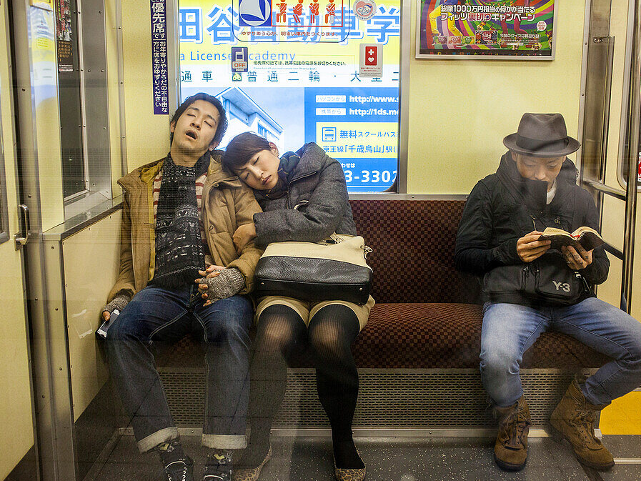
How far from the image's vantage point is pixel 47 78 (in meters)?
2.11

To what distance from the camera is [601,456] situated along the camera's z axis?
2.37 metres

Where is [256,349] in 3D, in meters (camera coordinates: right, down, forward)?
(-0.24, 0.41, 2.20)

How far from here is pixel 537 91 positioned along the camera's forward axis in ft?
7.72

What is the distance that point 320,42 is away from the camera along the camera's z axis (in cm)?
216

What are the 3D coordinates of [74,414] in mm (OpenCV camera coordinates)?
(-957, 679, 2258)

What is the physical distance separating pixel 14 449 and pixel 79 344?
42cm

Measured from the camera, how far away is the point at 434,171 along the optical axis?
101 inches

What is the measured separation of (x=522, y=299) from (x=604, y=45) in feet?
3.45

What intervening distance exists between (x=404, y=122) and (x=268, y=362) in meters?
1.16

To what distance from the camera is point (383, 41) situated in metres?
2.33

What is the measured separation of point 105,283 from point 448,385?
1485 millimetres

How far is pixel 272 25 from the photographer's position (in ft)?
7.04

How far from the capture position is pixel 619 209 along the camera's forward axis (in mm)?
2309

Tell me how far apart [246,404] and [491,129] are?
4.86 feet

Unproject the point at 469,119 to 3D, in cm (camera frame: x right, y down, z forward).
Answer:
(63, -51, 246)

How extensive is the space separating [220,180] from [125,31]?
697 mm

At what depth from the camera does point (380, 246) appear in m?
2.52
